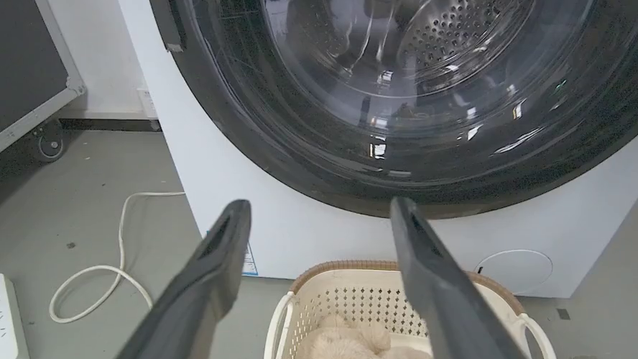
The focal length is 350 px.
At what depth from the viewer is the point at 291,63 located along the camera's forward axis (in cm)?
39.9

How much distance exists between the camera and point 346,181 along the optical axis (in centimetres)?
41.0

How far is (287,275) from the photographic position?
0.61 meters

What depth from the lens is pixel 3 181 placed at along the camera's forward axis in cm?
101.6

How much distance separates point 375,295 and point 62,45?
111.0cm

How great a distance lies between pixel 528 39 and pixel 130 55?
1.03 meters

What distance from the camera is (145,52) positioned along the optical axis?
396 mm

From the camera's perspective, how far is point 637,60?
28.7 cm

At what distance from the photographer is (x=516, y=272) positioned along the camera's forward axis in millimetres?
529

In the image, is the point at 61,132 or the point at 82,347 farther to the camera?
the point at 61,132

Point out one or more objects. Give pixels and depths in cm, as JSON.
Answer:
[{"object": "washing machine door", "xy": [448, 162], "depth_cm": 38.3}]

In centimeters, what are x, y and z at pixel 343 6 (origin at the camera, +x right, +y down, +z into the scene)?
(2.5, -18.4, 37.7)

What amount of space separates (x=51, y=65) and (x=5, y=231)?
1.537ft

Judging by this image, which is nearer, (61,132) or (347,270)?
(347,270)

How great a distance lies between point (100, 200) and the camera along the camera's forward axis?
903 millimetres

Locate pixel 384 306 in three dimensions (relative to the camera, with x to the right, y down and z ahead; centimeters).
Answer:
(9.6, 18.9, 51.1)

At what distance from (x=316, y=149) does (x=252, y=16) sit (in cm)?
15.3

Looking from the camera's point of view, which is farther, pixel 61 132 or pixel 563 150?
pixel 61 132
